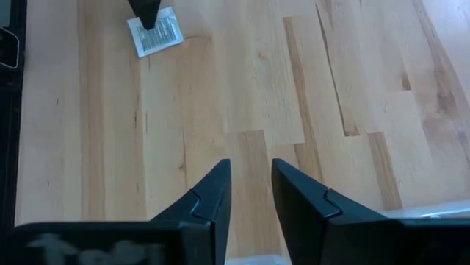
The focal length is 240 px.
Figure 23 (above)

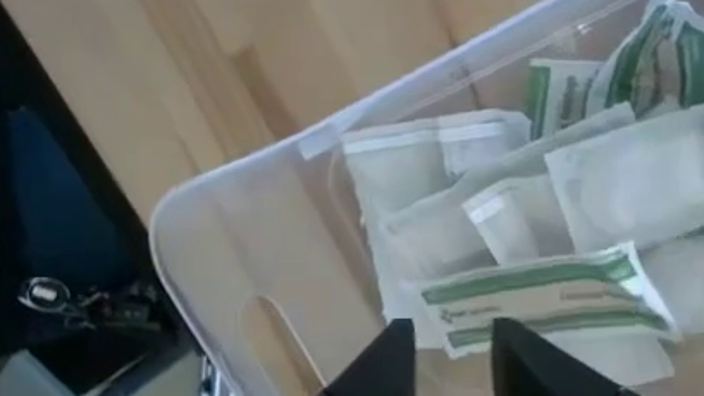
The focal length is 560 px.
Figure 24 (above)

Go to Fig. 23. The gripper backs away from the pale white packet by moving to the right.
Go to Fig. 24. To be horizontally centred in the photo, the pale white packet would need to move left.
